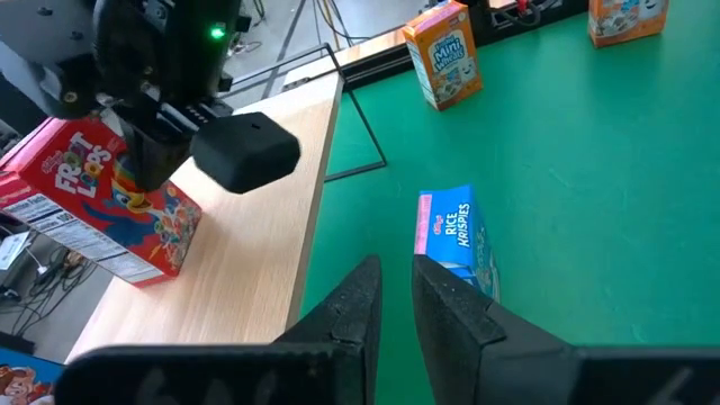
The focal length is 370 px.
Looking at this photo, is the shelf near x=226, y=282 or the spot at pixel x=678, y=61 farther from where the picture was taken?
spot at pixel x=678, y=61
Taking 20 cm as the threshold, is the spot at pixel x=574, y=192 beyond it from the camera?
Yes
Please report the distance between the lens and the spot at pixel x=316, y=321. Measure in cm. Leave out the unit.
6.6
Estimate the distance between the camera and the spot at pixel x=478, y=161. Measure in cm. Leave out the unit.
43.5
distance from camera to the spot at pixel x=393, y=74? Measure in cm. Leave out the unit.
63.9
In terms of depth, which comes first from the camera: the spot at pixel x=92, y=17 or the spot at pixel x=36, y=342?
spot at pixel x=92, y=17
I need the actual distance from the spot at pixel x=574, y=192 to the shelf near x=226, y=282, not the on-screen one. Measure in cm. Leave out the unit.
32.9
